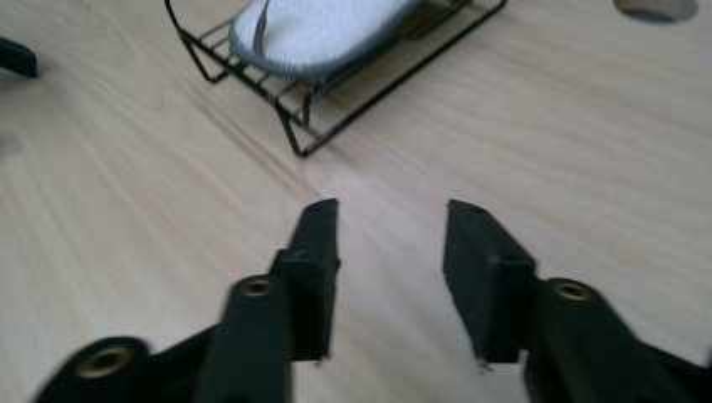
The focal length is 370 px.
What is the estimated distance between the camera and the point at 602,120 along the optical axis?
7.81 inches

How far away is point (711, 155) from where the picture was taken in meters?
0.178

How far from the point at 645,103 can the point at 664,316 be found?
0.399 ft

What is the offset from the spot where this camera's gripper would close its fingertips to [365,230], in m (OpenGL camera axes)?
(-0.004, -0.008, -0.067)

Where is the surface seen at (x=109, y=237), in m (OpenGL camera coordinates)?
(-0.133, -0.020, -0.197)

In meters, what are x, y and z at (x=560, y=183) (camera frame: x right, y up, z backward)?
(0.102, 0.009, -0.180)

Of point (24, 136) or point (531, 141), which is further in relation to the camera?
point (24, 136)

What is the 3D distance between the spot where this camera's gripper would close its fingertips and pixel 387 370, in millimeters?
69

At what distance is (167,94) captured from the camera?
0.256 metres

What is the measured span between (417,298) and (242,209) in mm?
102

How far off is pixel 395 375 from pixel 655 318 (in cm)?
10.5

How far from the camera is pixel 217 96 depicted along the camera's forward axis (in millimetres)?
249

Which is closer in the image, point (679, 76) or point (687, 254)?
point (687, 254)

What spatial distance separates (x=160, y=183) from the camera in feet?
0.698

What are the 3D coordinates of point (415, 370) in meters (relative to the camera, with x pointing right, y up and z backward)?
(0.024, -0.067, -0.144)

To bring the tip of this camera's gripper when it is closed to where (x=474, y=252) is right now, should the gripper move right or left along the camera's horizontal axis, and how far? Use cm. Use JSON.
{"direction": "right", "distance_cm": 1.7}

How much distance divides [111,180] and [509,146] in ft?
0.761

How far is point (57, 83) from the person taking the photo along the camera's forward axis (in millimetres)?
282

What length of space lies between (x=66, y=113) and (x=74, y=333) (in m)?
0.172

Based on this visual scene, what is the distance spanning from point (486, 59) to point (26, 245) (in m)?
0.293

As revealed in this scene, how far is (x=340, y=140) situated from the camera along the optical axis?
213mm

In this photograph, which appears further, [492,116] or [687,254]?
[492,116]

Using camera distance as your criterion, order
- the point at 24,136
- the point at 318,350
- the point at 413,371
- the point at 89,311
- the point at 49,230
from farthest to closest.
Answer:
the point at 24,136 > the point at 49,230 > the point at 89,311 > the point at 413,371 > the point at 318,350

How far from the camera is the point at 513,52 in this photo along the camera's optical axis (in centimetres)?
23.6

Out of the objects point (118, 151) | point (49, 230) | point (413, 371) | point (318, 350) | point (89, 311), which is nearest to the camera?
point (318, 350)

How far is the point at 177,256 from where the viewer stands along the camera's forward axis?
7.29 inches

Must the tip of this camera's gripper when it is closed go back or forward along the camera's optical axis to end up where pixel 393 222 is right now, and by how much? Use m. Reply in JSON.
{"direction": "forward", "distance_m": 0.068}
